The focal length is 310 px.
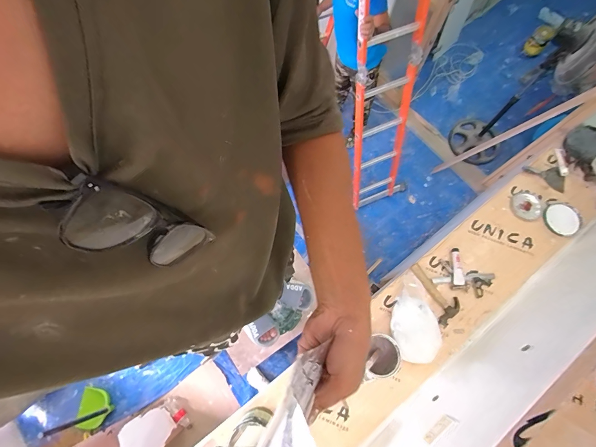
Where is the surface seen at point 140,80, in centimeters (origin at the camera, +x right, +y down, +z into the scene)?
(-7.8, -7.0, 15.3)

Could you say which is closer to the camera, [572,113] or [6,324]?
[6,324]

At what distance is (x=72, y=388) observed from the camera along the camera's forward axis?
2174 millimetres

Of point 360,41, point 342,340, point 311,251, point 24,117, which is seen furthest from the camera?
point 360,41

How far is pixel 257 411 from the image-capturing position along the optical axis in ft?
4.140

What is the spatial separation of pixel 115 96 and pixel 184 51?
1.68 inches

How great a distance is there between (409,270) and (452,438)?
67.1 cm

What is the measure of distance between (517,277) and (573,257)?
9.93 inches

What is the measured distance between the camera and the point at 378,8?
5.034ft

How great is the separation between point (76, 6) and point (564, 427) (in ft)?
1.881

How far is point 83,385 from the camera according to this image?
2168mm

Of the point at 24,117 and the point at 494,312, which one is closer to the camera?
the point at 24,117

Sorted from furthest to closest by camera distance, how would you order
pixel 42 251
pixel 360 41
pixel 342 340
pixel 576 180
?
pixel 576 180 > pixel 360 41 > pixel 342 340 > pixel 42 251

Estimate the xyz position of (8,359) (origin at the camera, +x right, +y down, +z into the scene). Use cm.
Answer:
(-19.0, 9.0, 20.3)

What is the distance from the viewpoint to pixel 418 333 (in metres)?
1.328

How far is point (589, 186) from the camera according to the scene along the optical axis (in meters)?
1.713

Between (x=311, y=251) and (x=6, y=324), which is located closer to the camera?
(x=6, y=324)

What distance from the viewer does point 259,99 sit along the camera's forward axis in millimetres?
220

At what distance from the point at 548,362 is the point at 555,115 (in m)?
1.683

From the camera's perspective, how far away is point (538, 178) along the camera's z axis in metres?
1.719

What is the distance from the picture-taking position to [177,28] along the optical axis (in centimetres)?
15.3

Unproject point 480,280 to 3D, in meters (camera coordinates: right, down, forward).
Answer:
(0.887, 0.276, 1.508)

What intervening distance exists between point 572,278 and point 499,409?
72.1 cm
